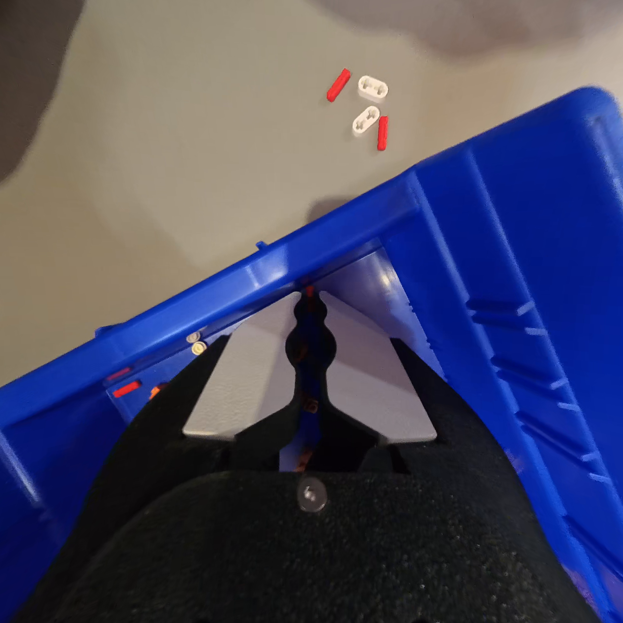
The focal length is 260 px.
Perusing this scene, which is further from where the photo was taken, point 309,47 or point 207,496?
point 309,47

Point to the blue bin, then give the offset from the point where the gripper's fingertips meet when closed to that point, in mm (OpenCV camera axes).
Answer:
[505,269], offset (54, -3, -72)

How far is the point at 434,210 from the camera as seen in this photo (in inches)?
3.50

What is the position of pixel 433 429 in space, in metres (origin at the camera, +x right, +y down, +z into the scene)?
(0.031, 0.030, 0.067)

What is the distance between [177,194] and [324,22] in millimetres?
117

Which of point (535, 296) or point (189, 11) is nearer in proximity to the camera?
point (535, 296)

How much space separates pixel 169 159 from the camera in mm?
145

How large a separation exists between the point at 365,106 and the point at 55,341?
223 mm

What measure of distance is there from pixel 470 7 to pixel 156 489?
23.2 cm

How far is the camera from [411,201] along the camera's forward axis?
9.3cm

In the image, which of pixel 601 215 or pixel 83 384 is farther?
pixel 83 384

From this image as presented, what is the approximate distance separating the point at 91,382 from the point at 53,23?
19.1 centimetres

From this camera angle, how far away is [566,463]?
0.283ft

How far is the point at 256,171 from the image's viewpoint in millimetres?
144

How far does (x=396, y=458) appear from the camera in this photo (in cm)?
6.1

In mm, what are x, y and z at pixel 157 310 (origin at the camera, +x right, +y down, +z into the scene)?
(-60, 0, 102)

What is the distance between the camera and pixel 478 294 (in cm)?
8.9

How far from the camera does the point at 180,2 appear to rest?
136 mm
